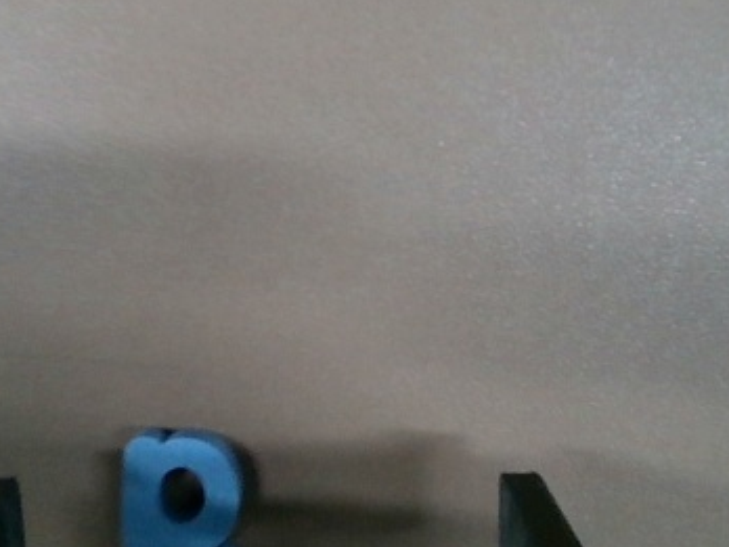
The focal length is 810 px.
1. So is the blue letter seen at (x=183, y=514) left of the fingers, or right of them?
left
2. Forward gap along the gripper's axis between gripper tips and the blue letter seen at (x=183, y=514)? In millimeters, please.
5
